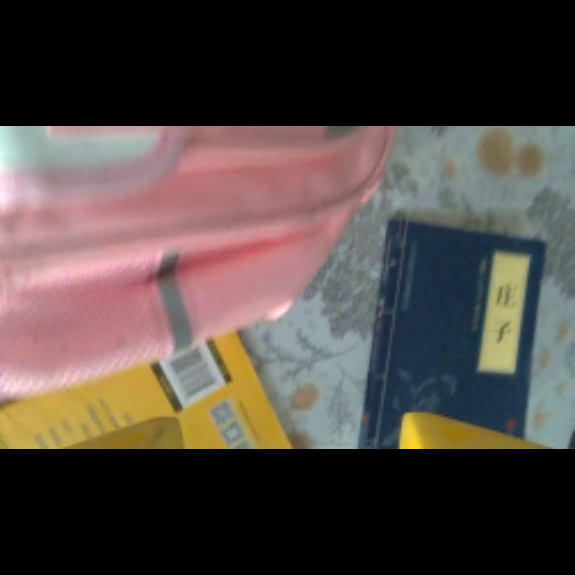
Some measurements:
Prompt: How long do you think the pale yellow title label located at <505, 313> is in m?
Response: approx. 0.093 m

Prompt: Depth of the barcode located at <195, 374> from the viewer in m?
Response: approx. 0.255 m

